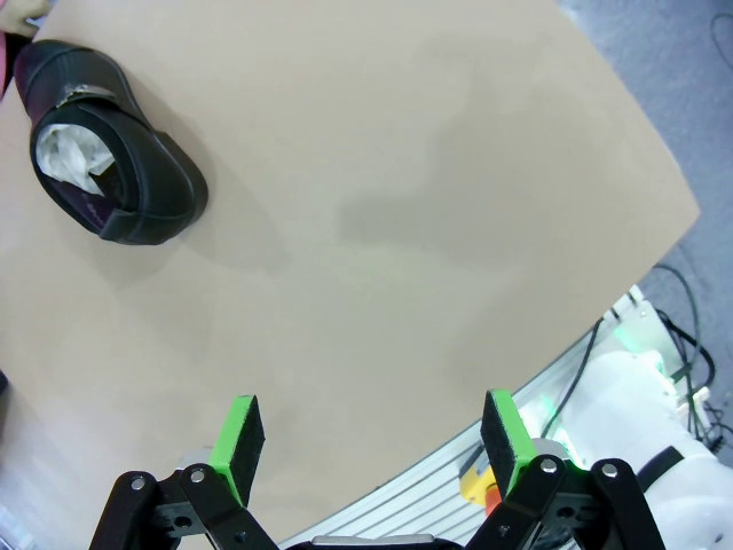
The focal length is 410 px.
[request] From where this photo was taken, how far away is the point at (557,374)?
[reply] The point at (557,374) sits 479 millimeters from the camera.
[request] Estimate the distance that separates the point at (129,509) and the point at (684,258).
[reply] The estimated distance from the point at (684,258) to the point at (129,509) is 1482 millimeters.
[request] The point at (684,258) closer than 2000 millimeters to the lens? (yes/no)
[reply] Yes
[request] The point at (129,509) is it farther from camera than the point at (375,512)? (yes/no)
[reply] No
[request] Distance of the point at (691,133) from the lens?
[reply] The point at (691,133) sits 972 millimeters from the camera.
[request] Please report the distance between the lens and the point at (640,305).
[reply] By my estimate, the point at (640,305) is 440 millimeters from the camera.
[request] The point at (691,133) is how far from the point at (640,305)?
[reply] The point at (691,133) lies at a distance from the point at (640,305) of about 991 millimeters.
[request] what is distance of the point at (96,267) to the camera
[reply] The point at (96,267) sits 349 millimeters from the camera.
